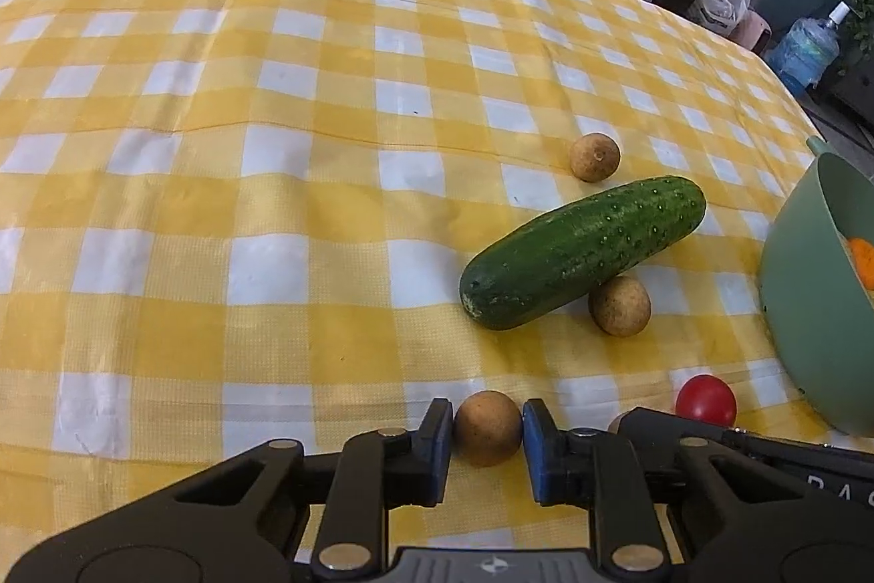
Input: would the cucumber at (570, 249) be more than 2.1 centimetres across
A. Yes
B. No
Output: A.
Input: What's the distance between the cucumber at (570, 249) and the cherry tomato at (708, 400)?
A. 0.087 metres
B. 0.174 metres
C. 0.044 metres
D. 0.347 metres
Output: A.
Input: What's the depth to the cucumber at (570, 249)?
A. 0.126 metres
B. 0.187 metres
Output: B.
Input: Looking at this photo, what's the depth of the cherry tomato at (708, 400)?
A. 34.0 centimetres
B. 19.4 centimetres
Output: B.
